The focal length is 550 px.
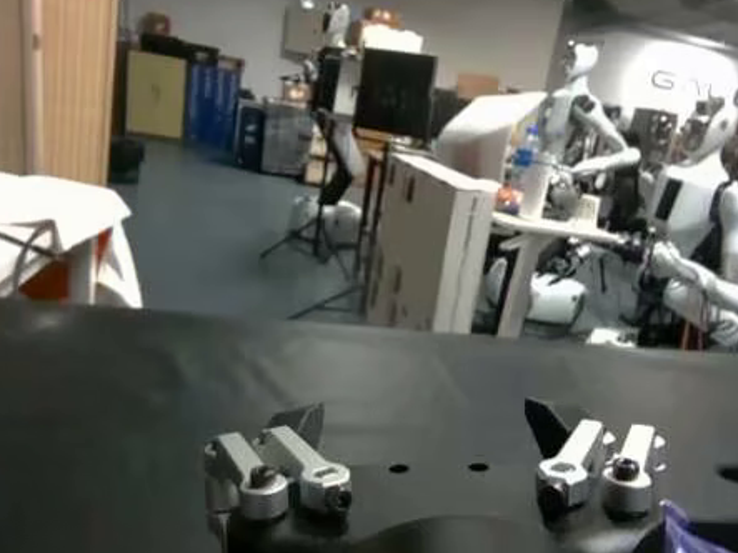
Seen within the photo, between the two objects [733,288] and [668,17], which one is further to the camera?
[668,17]

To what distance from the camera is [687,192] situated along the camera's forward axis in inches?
74.92

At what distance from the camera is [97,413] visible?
427mm

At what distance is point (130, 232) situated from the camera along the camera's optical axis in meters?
3.550

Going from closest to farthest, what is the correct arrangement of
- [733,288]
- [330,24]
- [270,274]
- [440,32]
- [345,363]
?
[345,363], [733,288], [270,274], [330,24], [440,32]

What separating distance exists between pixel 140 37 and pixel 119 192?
12.834 feet

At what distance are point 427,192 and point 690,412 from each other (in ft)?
3.481

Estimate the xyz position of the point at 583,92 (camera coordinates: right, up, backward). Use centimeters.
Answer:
(108.3, 92.4, -268.3)

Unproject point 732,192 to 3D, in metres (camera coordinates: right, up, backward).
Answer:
(1.208, 0.280, -1.731)

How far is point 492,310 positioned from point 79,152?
81.16 inches

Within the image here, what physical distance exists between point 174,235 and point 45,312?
3201 mm

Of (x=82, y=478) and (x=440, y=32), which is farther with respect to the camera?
(x=440, y=32)

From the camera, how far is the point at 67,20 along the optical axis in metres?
1.969

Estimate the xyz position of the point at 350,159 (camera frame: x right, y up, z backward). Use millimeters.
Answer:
(-123, 838, -3950)

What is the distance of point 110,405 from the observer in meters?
0.441

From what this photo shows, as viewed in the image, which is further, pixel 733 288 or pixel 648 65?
pixel 648 65

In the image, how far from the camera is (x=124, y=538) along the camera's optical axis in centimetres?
32.3

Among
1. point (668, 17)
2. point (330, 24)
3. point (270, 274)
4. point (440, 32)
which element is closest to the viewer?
point (270, 274)

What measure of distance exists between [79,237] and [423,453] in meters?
0.717

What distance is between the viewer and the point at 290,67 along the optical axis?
7.446m

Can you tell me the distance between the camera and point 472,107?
3.038m

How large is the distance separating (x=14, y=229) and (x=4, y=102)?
53.22 inches

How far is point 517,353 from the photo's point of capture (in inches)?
25.33
